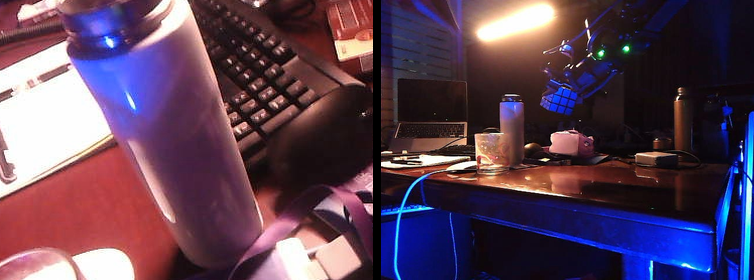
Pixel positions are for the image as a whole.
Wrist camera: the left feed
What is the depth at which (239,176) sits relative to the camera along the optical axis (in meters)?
0.290

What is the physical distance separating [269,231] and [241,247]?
27 millimetres

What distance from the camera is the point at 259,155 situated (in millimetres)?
368

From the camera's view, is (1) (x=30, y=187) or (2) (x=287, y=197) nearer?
(2) (x=287, y=197)

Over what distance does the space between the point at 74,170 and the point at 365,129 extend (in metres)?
0.286

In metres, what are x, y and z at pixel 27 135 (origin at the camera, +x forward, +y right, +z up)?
(0.544, -0.182, 0.004)

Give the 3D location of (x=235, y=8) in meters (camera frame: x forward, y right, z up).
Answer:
(0.542, 0.057, 0.152)

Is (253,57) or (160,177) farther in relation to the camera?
(253,57)

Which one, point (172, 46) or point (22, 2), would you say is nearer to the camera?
point (172, 46)

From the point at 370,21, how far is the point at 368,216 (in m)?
0.255

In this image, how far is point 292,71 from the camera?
1.358 ft

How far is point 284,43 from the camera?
445mm

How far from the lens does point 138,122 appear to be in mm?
238

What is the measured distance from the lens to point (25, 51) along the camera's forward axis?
748mm

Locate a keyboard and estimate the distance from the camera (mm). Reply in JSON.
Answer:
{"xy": [271, 62], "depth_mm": 436}

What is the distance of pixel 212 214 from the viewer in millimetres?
285

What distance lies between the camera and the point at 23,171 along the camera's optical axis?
49.1 centimetres

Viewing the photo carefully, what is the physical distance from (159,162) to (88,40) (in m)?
0.075
